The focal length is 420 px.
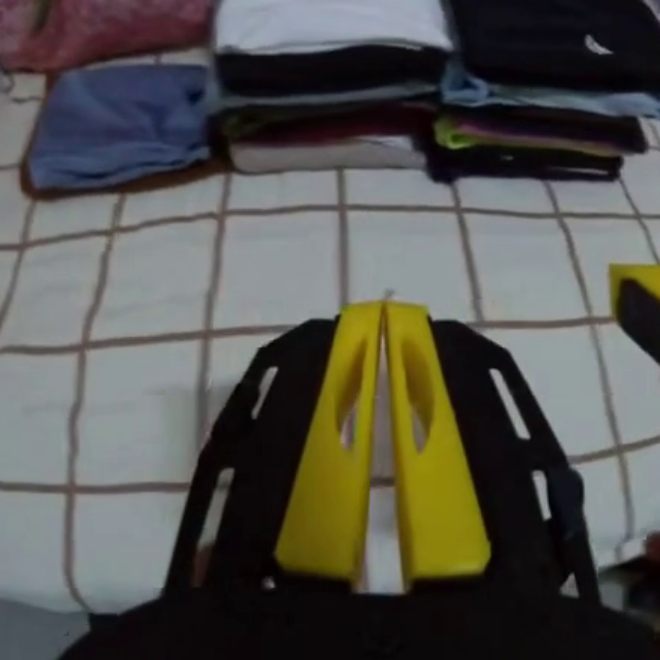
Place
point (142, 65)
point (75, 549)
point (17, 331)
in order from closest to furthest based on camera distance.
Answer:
point (75, 549)
point (17, 331)
point (142, 65)

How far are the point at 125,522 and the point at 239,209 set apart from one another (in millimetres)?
679

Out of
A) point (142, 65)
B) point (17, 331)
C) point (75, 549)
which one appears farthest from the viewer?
point (142, 65)

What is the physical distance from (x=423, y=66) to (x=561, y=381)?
27.05 inches

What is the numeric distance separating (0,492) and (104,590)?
0.286 metres

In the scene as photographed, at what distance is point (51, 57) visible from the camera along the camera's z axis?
39.34 inches

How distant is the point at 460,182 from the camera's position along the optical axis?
97.3cm

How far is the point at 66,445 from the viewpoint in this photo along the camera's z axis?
0.716m

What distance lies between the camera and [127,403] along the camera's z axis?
0.752 metres

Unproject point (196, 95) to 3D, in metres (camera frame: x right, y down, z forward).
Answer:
(-0.351, -0.591, 0.956)

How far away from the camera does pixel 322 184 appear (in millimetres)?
951

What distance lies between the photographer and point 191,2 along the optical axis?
0.925m

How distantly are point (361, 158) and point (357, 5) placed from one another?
359 mm

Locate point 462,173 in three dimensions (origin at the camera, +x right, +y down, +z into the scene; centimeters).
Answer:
(32.1, -38.3, 96.3)

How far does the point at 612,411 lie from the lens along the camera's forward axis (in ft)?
2.549

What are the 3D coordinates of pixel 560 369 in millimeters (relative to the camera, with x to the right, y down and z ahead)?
(481, 86, 808)

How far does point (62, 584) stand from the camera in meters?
0.626

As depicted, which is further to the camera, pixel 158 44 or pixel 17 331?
pixel 158 44

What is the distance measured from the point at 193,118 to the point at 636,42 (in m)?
1.033

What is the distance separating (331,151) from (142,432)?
71.3 centimetres

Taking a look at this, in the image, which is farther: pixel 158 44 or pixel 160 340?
pixel 158 44

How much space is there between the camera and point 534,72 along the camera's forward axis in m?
0.640

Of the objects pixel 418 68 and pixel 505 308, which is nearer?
pixel 418 68
